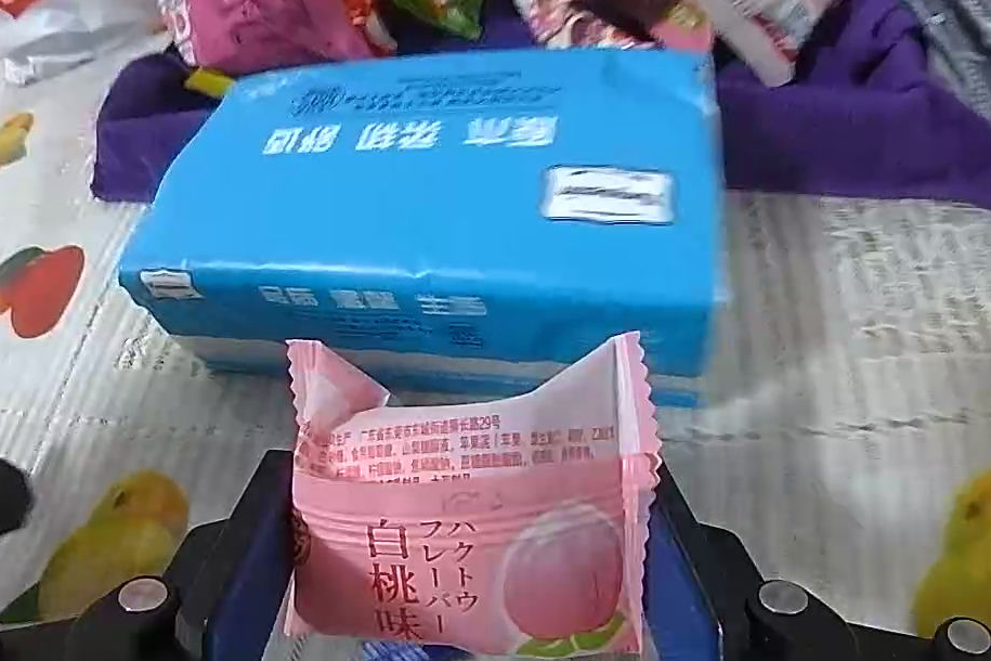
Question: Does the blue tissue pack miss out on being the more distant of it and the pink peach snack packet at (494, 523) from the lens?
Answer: no

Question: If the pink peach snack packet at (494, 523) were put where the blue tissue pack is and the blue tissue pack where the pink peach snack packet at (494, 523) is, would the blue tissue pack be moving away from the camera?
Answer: no

